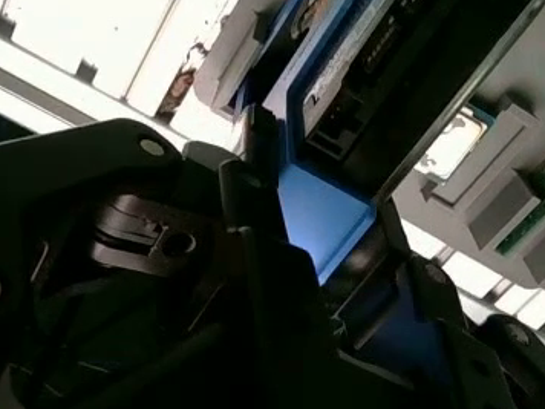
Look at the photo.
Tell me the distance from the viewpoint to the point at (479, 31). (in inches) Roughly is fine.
About 5 in.
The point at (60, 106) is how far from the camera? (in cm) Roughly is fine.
Looks like 28 cm.
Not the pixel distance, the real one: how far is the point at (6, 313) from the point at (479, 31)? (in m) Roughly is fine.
0.10 m
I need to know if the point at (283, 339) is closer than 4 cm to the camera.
No.
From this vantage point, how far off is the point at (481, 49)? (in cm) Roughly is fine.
It's about 13 cm away.
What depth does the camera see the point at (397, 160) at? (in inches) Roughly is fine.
5 in.
